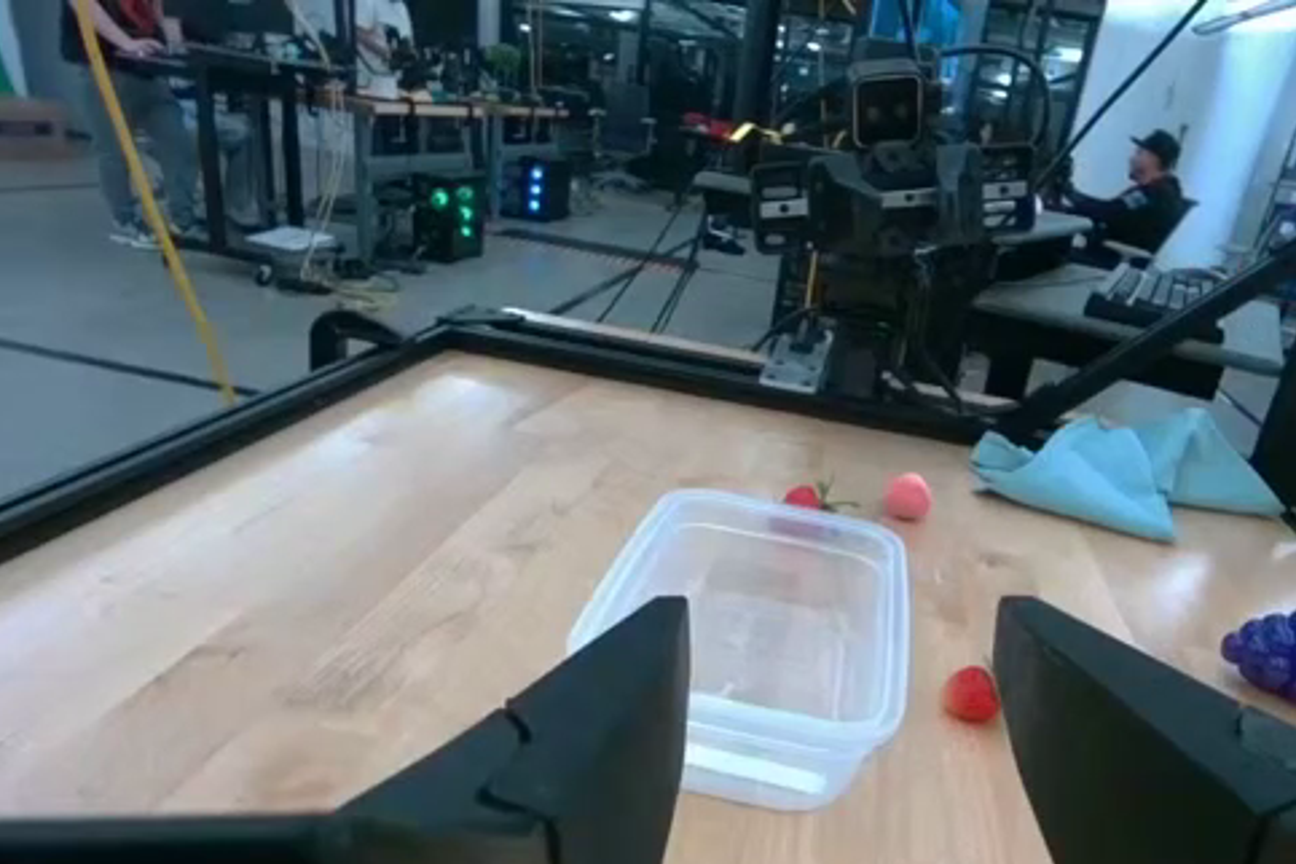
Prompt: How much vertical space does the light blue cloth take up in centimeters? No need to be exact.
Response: Around 4 centimeters.

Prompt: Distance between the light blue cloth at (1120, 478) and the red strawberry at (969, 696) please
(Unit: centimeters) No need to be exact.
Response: Around 33 centimeters.

